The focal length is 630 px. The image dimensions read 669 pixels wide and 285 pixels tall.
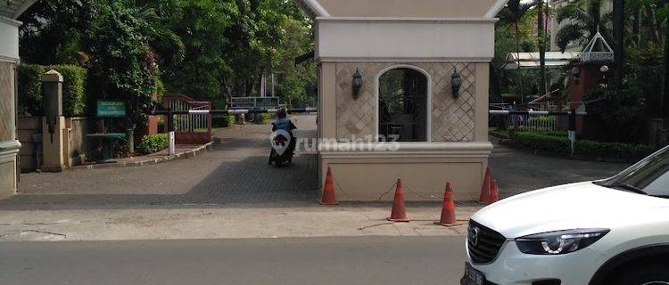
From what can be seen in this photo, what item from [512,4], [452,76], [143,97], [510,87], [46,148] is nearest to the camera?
[452,76]

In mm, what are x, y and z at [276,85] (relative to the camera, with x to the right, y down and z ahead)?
(-6485, -6287, 70000)

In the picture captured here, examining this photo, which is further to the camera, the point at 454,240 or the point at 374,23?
the point at 374,23

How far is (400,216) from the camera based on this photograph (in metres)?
10.2

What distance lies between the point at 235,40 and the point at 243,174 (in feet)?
44.6

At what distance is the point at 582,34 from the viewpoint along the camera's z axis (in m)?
43.2

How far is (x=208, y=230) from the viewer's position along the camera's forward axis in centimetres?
952

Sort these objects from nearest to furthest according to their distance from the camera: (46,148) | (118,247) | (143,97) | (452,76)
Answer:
1. (118,247)
2. (452,76)
3. (46,148)
4. (143,97)

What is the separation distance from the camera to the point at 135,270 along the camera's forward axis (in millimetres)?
6988

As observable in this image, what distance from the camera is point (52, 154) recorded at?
15781 mm

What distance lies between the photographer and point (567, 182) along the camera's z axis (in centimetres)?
1509

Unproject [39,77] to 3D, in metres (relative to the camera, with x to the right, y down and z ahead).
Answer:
(-7.46, -1.66, 15.96)

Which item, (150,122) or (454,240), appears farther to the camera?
(150,122)

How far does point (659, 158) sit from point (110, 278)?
215 inches

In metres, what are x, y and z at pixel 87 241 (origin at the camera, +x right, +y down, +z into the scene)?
(-3.41, 1.37, 8.71)

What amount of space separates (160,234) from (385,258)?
11.6 feet

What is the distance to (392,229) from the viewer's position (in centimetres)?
966

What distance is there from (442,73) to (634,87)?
1147 cm

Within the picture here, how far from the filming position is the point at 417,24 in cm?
1198

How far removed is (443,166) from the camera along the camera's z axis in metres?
12.2

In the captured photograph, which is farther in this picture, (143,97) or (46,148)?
(143,97)

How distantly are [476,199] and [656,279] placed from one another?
813cm

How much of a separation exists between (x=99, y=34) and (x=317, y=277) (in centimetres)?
1331
